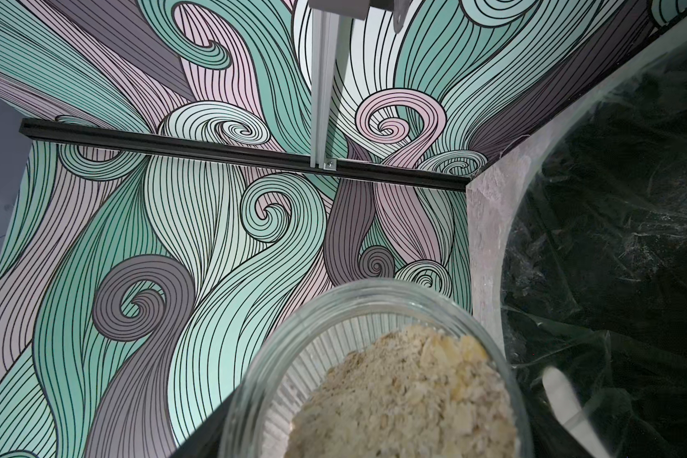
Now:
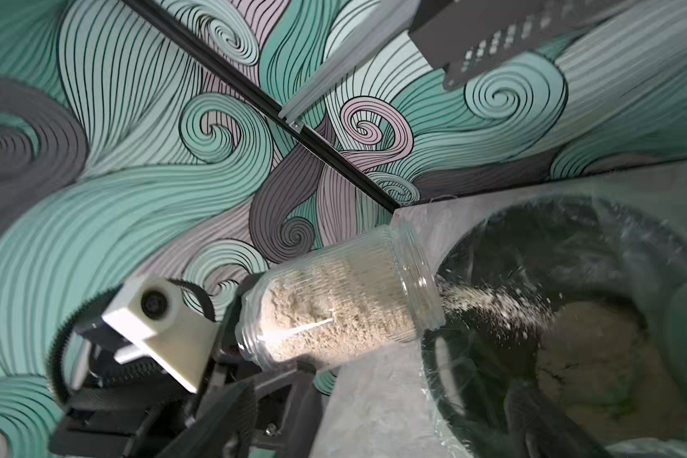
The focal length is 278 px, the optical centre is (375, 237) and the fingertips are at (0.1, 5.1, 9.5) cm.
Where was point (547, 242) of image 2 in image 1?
[684, 144]
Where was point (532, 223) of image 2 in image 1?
[632, 131]
